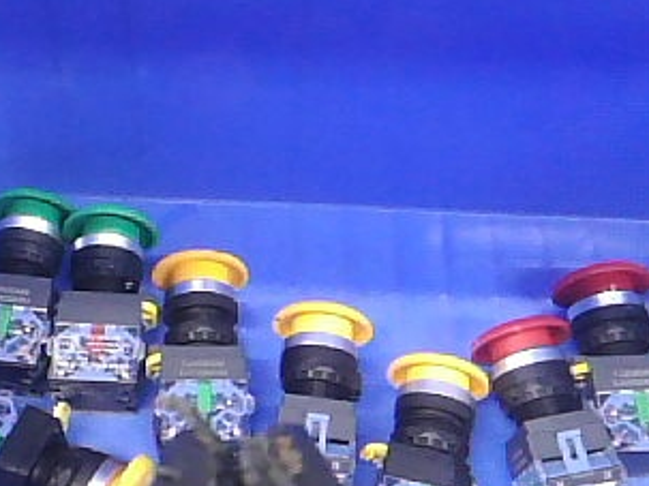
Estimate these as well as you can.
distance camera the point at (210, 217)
0.452 m.
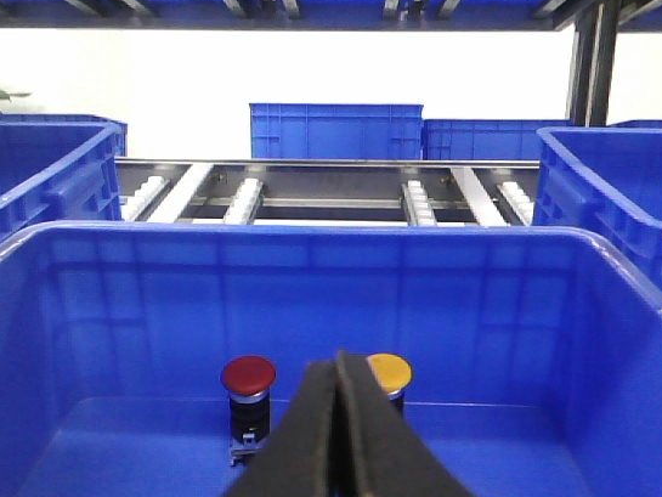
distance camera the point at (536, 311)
0.473 m.
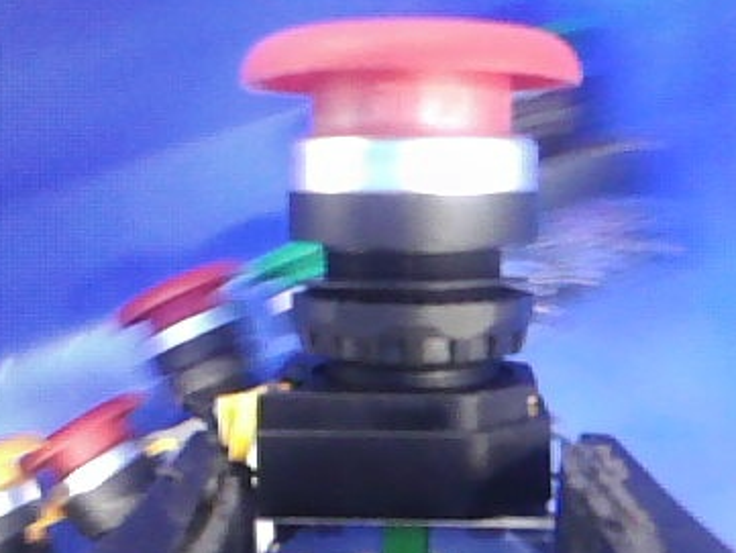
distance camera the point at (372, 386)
0.109 m.
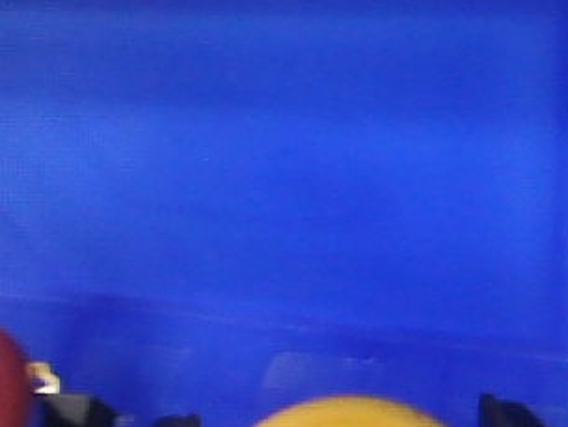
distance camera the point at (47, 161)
0.216 m.
